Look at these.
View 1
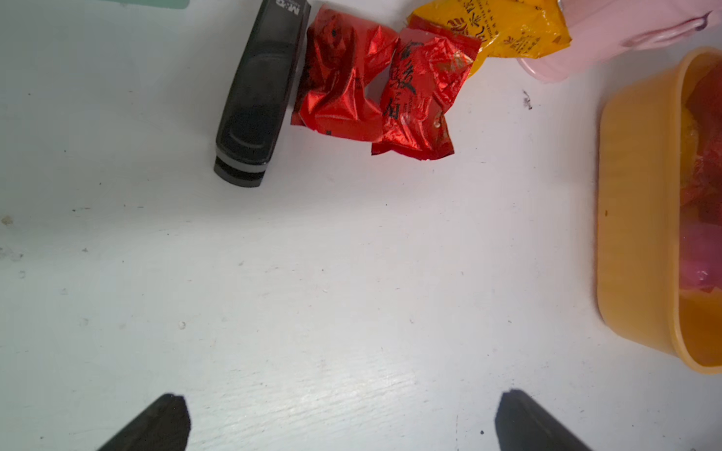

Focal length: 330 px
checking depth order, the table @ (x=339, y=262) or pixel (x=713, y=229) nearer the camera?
the table @ (x=339, y=262)
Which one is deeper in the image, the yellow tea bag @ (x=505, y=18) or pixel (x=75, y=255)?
the yellow tea bag @ (x=505, y=18)
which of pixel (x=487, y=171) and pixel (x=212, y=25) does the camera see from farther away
pixel (x=487, y=171)
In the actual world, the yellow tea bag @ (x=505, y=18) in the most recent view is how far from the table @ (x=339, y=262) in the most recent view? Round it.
19 cm
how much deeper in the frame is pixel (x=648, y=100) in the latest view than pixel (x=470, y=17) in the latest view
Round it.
7 cm
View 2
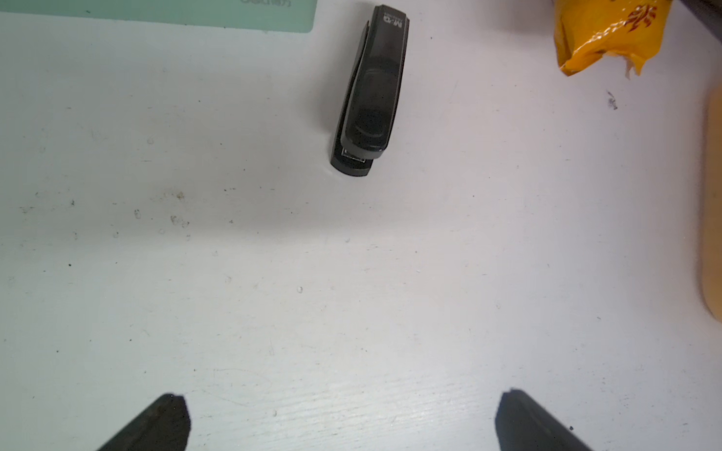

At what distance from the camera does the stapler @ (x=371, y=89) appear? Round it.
20 cm
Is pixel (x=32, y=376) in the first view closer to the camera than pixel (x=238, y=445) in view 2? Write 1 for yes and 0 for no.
1
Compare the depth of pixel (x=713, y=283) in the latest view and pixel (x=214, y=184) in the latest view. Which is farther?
pixel (x=713, y=283) in the latest view
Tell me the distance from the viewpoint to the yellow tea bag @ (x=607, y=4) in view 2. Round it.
18 cm
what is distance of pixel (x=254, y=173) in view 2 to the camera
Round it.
22 cm
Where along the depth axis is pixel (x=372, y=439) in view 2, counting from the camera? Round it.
23 cm
